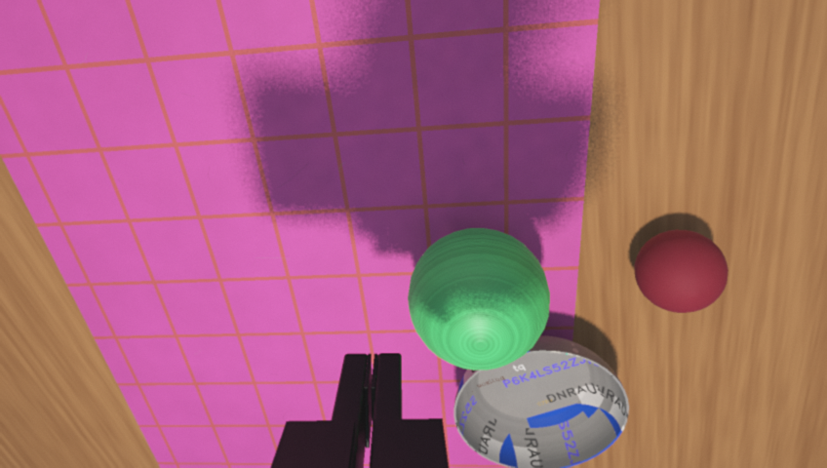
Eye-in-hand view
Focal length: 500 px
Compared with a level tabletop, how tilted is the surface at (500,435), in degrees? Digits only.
57
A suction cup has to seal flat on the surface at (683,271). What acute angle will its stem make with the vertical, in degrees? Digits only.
37
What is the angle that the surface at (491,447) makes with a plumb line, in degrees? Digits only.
14
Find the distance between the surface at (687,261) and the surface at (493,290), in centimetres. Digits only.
9
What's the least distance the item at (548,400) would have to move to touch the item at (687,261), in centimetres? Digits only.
4
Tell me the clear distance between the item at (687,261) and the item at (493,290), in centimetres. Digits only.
4
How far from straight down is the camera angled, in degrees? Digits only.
30
